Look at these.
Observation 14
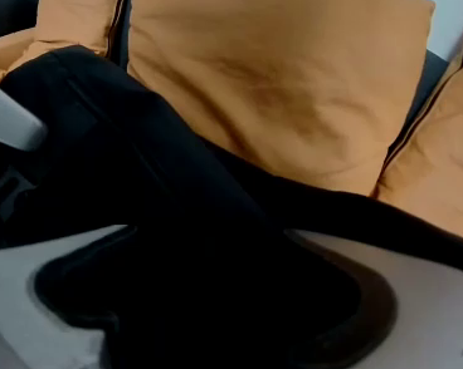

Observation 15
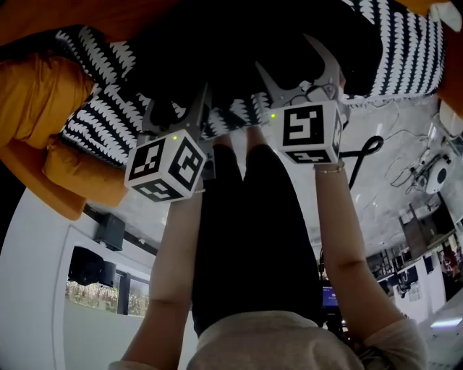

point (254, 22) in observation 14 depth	6.7 in
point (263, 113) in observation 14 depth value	8.7 in
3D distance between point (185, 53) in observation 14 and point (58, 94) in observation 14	6.8 in
